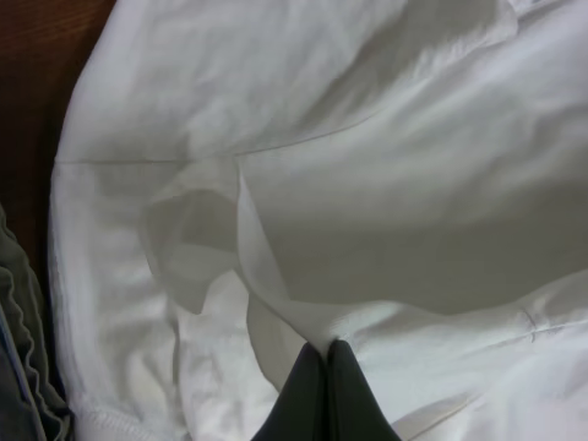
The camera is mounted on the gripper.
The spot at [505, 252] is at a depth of 21.5 cm.
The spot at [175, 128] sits 21.6 cm from the camera.
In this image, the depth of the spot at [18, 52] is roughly 21.2 cm.
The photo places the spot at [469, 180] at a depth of 21.8 cm.
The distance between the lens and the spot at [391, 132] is 21.6 cm.
